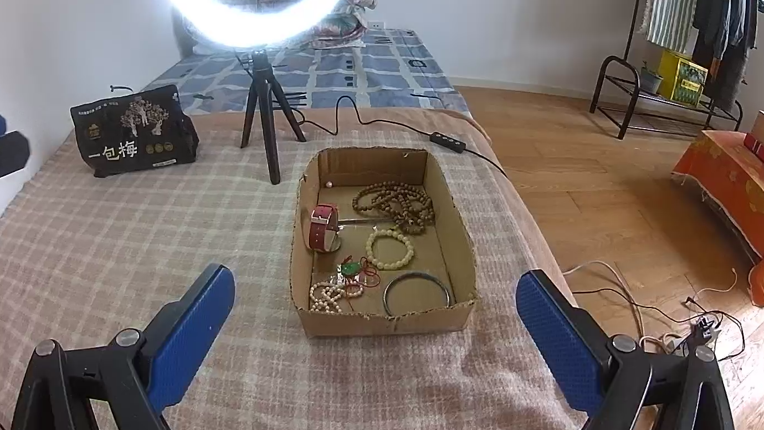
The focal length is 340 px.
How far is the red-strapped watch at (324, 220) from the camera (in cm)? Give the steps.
Physical span ≈ 5.3 cm
Opposite edges: (324, 204), (324, 251)
Span in the image = 251 − 204 = 47 px
Distance from the camera = focal length × physical span ÷ span in the image = 340 × 5.3 ÷ 47 = 38.3 cm
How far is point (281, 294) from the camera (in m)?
0.344
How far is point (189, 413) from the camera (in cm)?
21.6
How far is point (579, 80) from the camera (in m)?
1.814
